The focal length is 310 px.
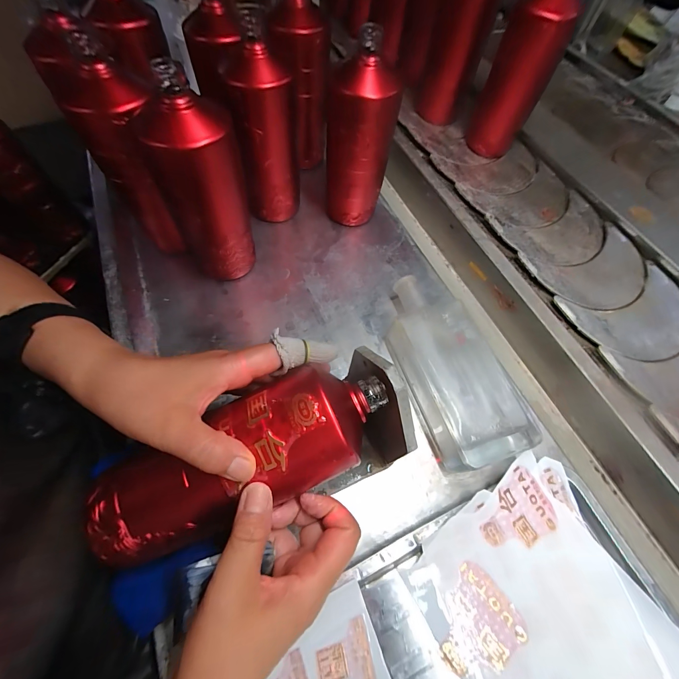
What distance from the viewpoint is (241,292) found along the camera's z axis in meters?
0.415

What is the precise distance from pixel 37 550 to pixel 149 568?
0.074m

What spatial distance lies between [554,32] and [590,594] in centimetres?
66.2

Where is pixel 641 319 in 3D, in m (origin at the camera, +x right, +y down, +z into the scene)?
(0.396, -0.026, 0.407)

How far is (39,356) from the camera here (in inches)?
8.30

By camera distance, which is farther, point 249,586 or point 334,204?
point 334,204

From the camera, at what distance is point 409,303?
38.7 centimetres

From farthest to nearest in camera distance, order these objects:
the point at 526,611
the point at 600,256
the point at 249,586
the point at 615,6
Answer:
the point at 615,6
the point at 600,256
the point at 526,611
the point at 249,586

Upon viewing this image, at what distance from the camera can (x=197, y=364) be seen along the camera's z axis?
210 mm

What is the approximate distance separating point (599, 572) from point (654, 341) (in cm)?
28.5

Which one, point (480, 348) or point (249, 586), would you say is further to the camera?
point (480, 348)

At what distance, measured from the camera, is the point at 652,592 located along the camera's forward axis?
0.917 feet

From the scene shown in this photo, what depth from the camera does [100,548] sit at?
0.199 metres

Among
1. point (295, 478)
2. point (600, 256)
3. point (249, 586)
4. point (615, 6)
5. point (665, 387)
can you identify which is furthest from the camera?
point (615, 6)

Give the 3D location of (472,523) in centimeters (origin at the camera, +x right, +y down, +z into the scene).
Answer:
(12.4, 17.2, 29.0)

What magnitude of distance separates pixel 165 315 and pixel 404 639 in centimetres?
40.9

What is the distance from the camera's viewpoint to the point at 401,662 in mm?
254

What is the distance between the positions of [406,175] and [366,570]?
568 mm

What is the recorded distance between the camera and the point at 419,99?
2.242 feet

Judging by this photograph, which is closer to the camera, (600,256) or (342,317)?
(342,317)

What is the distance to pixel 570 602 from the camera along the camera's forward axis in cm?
28.1

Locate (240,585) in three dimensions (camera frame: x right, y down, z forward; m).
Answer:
(-0.054, 0.133, 0.168)

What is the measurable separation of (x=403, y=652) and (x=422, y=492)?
0.123 metres
